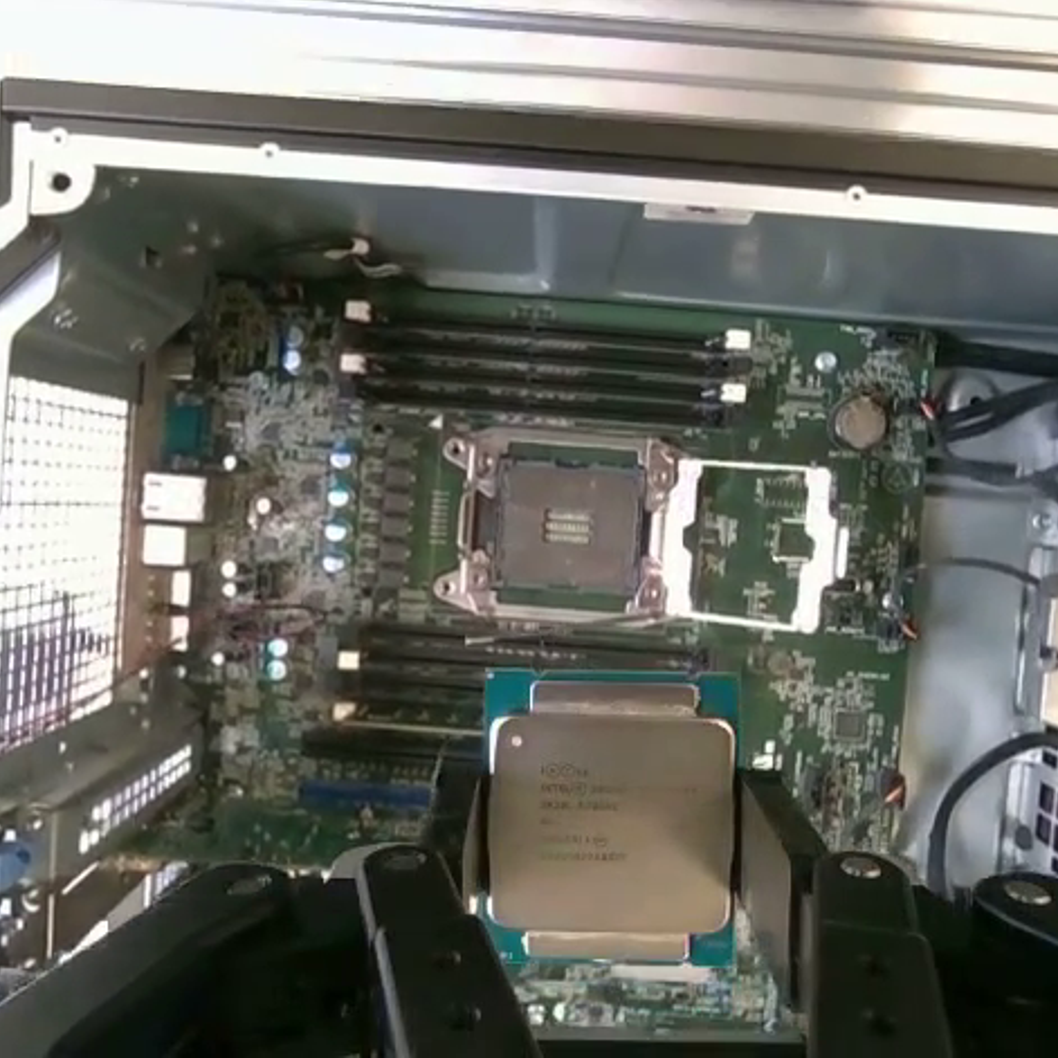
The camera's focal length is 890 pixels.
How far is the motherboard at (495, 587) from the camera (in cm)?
35.5
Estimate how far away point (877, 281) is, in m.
0.297
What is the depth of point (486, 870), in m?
0.155
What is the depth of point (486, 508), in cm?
35.7
